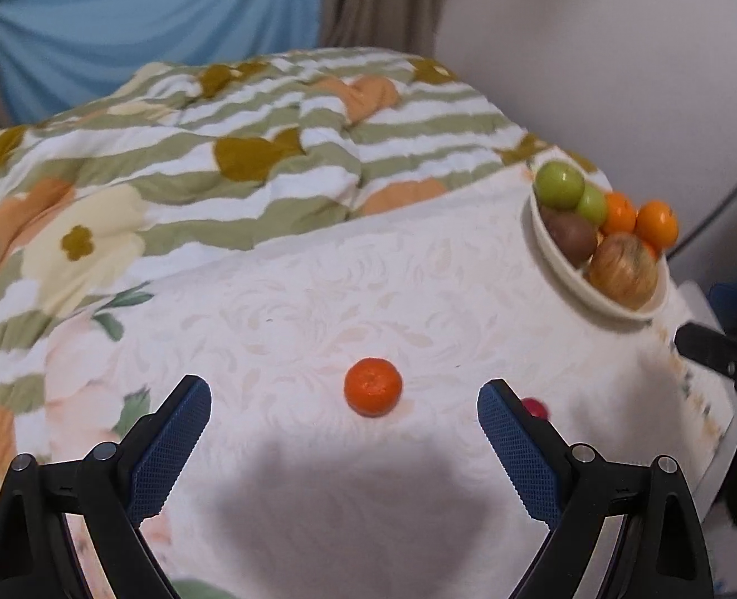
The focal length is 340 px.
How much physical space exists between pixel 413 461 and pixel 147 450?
0.577ft

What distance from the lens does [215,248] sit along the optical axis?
1.550 ft

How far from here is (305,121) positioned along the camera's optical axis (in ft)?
2.007

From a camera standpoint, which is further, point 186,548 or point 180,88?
point 180,88

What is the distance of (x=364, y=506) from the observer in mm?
185

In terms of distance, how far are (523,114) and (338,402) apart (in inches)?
42.95

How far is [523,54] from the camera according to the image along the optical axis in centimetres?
78.2

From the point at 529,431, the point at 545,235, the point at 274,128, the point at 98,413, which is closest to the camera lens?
the point at 529,431

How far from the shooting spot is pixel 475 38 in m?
0.907

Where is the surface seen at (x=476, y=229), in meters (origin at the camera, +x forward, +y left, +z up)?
(0.316, -0.105, 0.067)

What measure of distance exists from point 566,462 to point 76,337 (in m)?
0.323

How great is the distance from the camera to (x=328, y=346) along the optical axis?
0.239 meters

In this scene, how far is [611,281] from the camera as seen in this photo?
0.244 meters

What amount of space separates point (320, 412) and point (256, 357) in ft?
0.193

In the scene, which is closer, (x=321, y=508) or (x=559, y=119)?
(x=321, y=508)

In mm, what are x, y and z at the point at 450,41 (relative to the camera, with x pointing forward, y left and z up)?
(1010, -335, 974)

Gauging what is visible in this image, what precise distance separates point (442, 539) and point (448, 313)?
16.7 centimetres

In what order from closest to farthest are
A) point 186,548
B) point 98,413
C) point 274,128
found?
point 186,548 → point 98,413 → point 274,128

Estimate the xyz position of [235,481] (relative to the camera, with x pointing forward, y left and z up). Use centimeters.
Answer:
(18.2, 8.1, -11.5)

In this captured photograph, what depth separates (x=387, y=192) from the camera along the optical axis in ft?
1.824

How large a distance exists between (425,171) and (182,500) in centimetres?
60.7

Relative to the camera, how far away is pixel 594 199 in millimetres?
295

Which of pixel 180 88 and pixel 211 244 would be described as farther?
pixel 180 88
